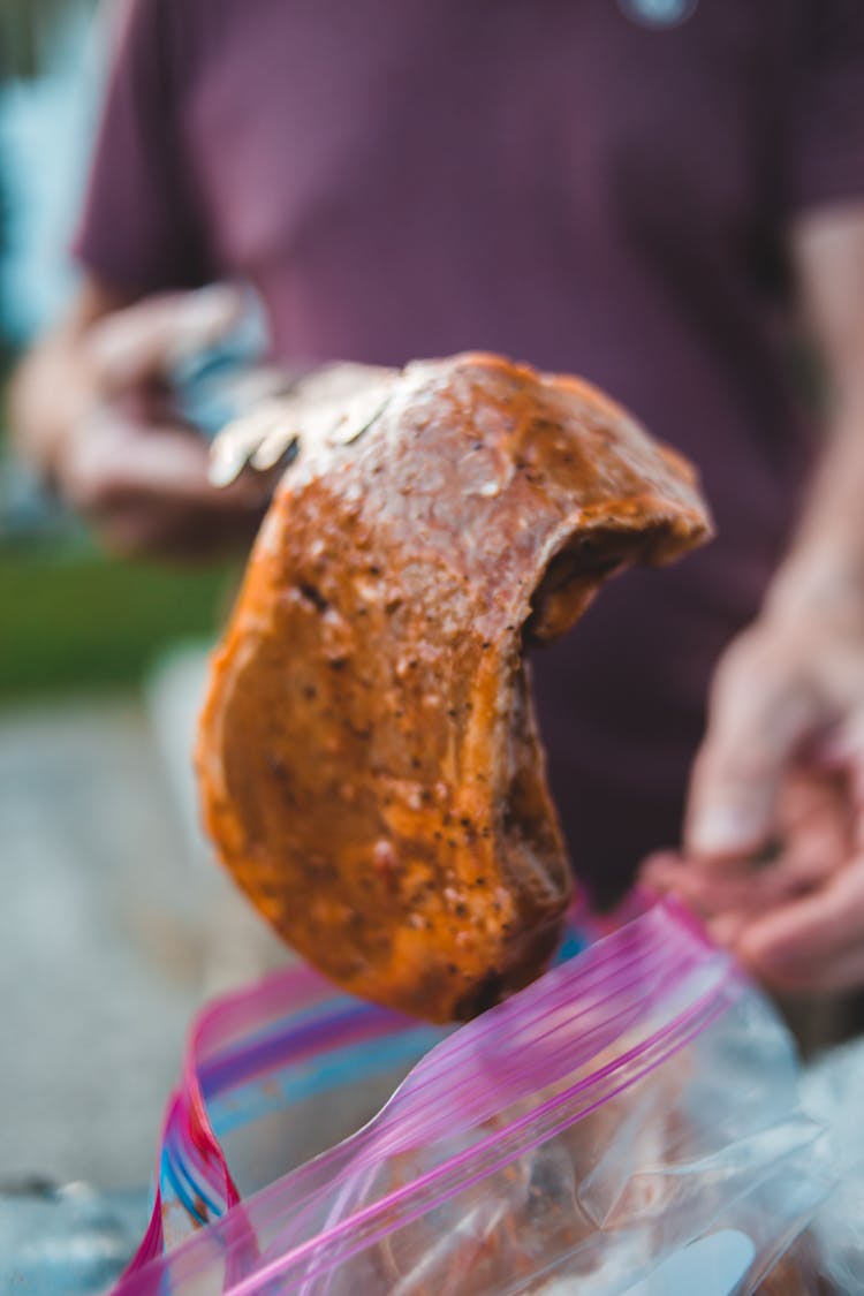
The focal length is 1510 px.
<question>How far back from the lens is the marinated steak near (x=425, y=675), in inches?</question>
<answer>15.4 inches</answer>
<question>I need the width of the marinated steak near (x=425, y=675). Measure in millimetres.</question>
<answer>101 millimetres</answer>
